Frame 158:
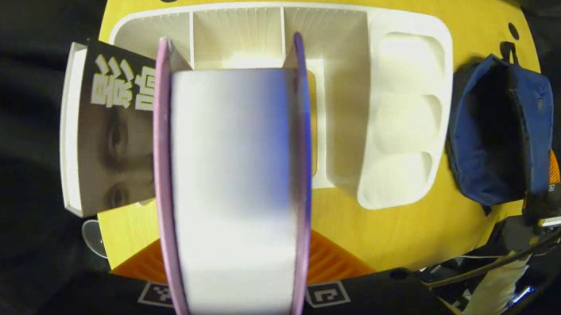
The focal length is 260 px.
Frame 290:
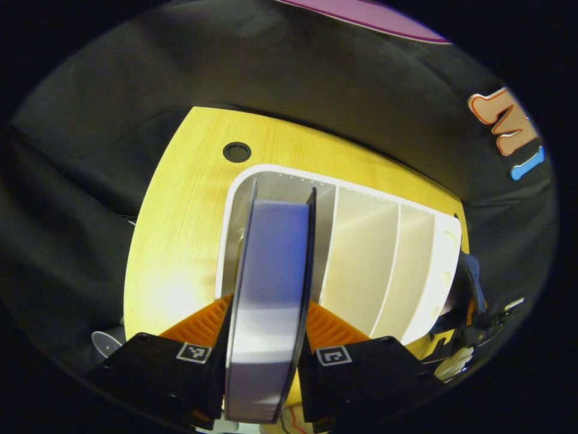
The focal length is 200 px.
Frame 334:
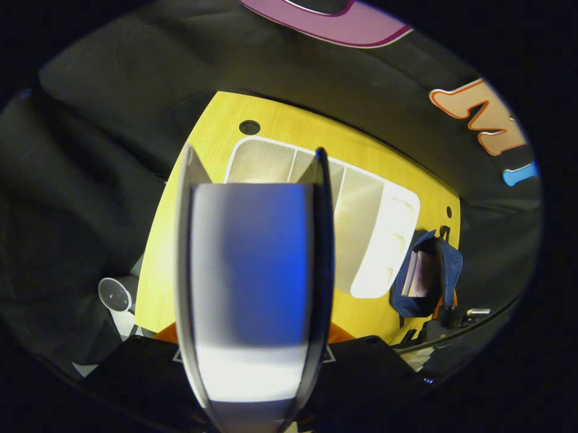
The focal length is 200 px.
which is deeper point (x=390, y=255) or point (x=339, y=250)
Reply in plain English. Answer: In this photo, of point (x=390, y=255) and point (x=339, y=250), the more distant one is point (x=339, y=250).
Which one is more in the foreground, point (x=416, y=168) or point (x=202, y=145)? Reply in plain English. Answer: The nearer to the camera, of point (x=416, y=168) and point (x=202, y=145), is point (x=202, y=145).
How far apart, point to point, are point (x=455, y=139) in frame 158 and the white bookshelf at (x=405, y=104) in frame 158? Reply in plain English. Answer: The distance of point (x=455, y=139) in frame 158 from the white bookshelf at (x=405, y=104) in frame 158 is about 27.2 cm.
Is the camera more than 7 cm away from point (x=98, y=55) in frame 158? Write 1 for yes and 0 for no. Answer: 1
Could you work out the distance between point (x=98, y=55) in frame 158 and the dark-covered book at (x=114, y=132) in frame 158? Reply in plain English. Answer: Measured point to point, point (x=98, y=55) in frame 158 and the dark-covered book at (x=114, y=132) in frame 158 are 7.4 cm apart.
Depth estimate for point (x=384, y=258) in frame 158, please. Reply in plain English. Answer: Point (x=384, y=258) in frame 158 is at a depth of 46.7 cm.
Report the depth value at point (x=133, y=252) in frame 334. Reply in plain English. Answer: Point (x=133, y=252) in frame 334 appears at a camera distance of 77.8 cm.
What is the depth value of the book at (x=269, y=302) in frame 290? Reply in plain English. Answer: The book at (x=269, y=302) in frame 290 appears at a camera distance of 9.7 cm.
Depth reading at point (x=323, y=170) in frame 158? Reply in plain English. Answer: Measured from the camera, point (x=323, y=170) in frame 158 is 41.2 cm away.
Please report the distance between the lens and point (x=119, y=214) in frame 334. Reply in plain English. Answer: Along the camera's viewing axis, point (x=119, y=214) in frame 334 is 53.3 cm out.
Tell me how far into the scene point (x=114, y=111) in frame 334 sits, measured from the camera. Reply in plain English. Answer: By my estimate, point (x=114, y=111) in frame 334 is 23.8 cm from the camera.
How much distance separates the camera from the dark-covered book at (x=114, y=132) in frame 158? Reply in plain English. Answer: The camera depth at the dark-covered book at (x=114, y=132) in frame 158 is 17.8 cm.
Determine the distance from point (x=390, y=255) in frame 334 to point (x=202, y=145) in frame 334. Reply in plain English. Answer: The straight-line distance between point (x=390, y=255) in frame 334 and point (x=202, y=145) in frame 334 is 47.0 cm.
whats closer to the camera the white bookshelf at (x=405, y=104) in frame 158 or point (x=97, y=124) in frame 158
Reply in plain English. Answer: The white bookshelf at (x=405, y=104) in frame 158 and point (x=97, y=124) in frame 158 differ in depth, and the closer of them is point (x=97, y=124) in frame 158.
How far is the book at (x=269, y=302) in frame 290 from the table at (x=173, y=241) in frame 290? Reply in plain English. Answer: The real-world distance between the book at (x=269, y=302) in frame 290 and the table at (x=173, y=241) in frame 290 is approximately 21.3 cm.
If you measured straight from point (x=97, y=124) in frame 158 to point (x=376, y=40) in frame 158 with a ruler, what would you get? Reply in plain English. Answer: From point (x=97, y=124) in frame 158 to point (x=376, y=40) in frame 158 it is 25.6 cm.
